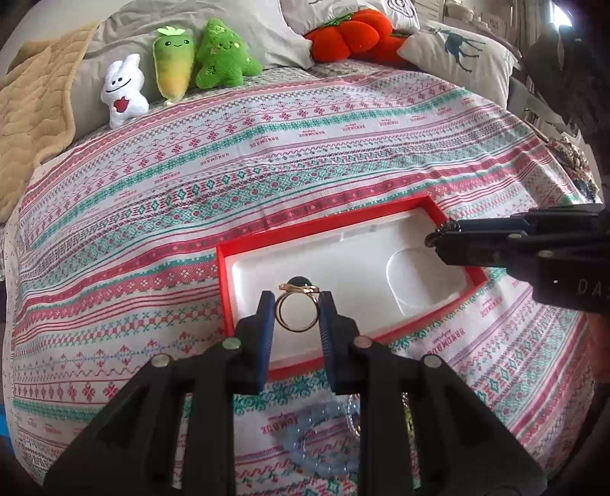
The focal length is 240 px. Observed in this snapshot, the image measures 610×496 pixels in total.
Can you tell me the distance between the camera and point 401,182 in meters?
0.25

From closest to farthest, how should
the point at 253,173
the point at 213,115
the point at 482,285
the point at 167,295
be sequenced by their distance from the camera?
the point at 482,285 < the point at 167,295 < the point at 253,173 < the point at 213,115

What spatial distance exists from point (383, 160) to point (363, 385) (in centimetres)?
28.1

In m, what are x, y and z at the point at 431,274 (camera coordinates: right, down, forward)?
(0.098, 0.024, 0.149)

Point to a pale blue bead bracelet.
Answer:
(309, 443)

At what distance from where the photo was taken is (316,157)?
27.8 centimetres

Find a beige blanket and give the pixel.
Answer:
(34, 115)

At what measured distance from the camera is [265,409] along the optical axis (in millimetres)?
136

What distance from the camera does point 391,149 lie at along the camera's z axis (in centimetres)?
29.4

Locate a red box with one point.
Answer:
[225,267]

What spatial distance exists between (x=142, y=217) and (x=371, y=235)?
231mm

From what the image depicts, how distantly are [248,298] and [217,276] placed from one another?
0.07 meters

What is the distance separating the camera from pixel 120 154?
28.0 centimetres

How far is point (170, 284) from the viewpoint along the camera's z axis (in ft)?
0.61

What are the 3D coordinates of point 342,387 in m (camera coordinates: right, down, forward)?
(0.016, 0.047, 0.065)

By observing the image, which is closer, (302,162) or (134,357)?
(134,357)

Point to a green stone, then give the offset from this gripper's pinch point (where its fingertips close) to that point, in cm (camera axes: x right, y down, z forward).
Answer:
[299,280], offset (0.3, -1.3, 0.3)

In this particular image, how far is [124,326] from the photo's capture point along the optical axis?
15.3 cm

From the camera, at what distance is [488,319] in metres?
0.15

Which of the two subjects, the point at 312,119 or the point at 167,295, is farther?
the point at 312,119

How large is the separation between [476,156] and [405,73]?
0.21 metres
